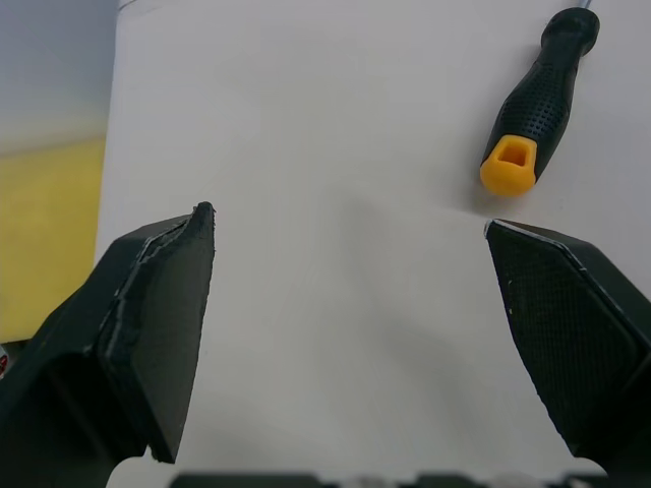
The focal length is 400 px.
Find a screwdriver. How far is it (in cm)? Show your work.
Location: (530, 126)
Opposite edges: (517, 84), (570, 111)
Apparent span = sqrt((570 - 517)**2 + (111 - 84)**2) = 59 px
Physical span ~ 2.6 cm
Depth = focal length * physical span / apparent span = 400 * 2.6 / 59 = 17.6 cm
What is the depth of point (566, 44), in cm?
18.0
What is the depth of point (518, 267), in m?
0.085
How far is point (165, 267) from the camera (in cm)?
6.6
